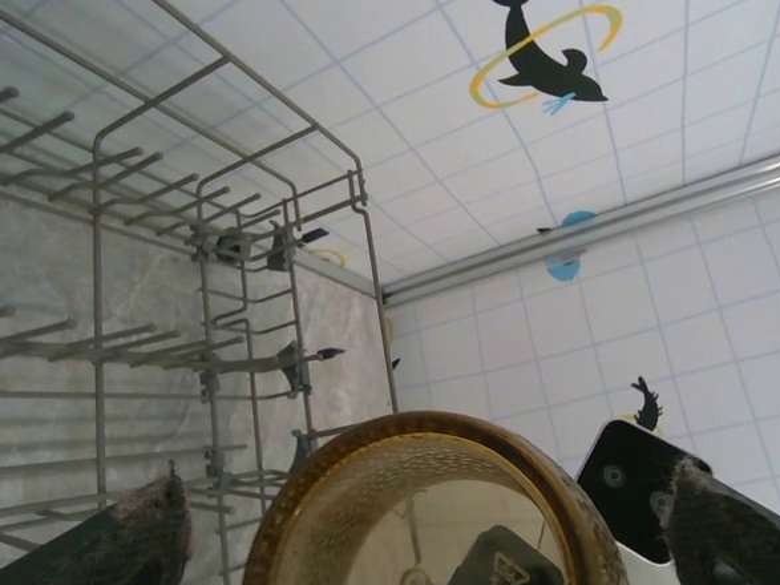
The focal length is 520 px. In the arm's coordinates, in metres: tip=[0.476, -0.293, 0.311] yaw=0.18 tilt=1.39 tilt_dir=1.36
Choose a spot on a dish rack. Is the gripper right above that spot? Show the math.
Dish rack: at (173, 226)
Spot straight below the gripper: left of the image
Offset right in the image ≈ 0.072 m
Offset up in the image ≈ 0.278 m
Image right, in the arm's axes = (cos(yaw), sin(yaw)) = (cos(0.18), sin(0.18)) = (0.984, 0.179)
Image up, in the arm's axes = (-sin(yaw), cos(yaw)) = (-0.179, 0.984)
Move = offset right * image right + offset up * image up = 0.072 * (0.984, 0.179) + 0.278 * (-0.179, 0.984) = (0.021, 0.286) m
Goal = tip + move = (0.476, -0.293) + (0.021, 0.286) = (0.497, -0.007) m
Length of the move = sqrt(0.021^2 + 0.286^2) = 0.287 m
Lined up (within 0.02 m)? 0.287 >= 0.02, so no
